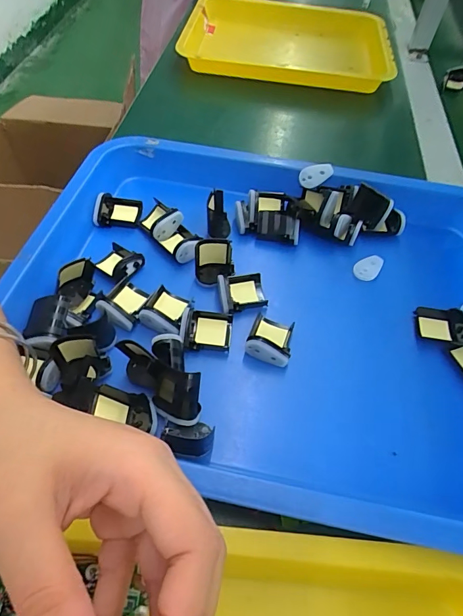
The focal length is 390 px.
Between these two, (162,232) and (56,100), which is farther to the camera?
(56,100)

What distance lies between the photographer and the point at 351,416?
301 millimetres

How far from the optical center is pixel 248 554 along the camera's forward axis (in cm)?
22.0

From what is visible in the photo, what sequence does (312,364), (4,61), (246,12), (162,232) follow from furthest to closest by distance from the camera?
1. (4,61)
2. (246,12)
3. (162,232)
4. (312,364)

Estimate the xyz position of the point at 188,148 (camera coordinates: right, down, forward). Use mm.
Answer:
(-47, -172, 423)

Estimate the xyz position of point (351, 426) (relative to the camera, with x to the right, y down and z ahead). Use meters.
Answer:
(0.091, 0.090, 0.296)

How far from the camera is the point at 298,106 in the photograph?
0.583 metres

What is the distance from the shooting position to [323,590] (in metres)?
0.232

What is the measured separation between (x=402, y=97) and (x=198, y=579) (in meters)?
0.680

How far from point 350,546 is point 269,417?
97 millimetres

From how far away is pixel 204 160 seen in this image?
0.424m

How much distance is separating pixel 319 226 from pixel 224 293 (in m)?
0.125

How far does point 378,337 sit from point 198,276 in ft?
0.556

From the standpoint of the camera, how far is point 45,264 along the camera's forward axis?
0.371 metres

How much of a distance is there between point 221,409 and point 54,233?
0.237m

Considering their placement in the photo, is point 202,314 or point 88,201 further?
point 88,201

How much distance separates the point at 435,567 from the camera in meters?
0.221

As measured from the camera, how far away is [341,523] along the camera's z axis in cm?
22.4

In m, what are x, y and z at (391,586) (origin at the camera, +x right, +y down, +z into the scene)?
(0.093, 0.162, 0.228)

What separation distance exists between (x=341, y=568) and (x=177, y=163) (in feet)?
1.284

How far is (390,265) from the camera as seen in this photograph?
0.382 meters

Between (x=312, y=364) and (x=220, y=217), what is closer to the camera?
(x=312, y=364)

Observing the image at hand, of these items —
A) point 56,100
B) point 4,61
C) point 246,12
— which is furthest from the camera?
point 4,61
